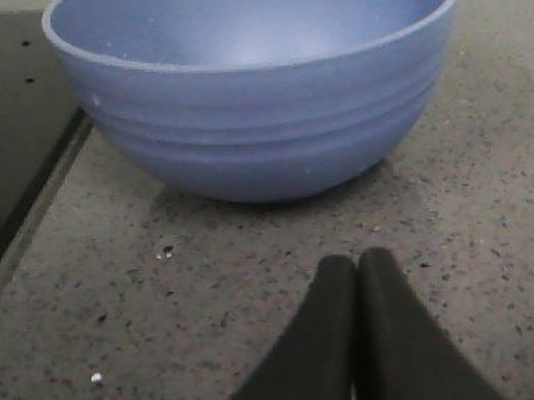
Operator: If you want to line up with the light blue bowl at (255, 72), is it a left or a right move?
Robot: left
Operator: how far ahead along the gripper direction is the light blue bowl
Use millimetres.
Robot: 86
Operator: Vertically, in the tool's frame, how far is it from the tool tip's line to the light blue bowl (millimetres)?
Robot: 15 up
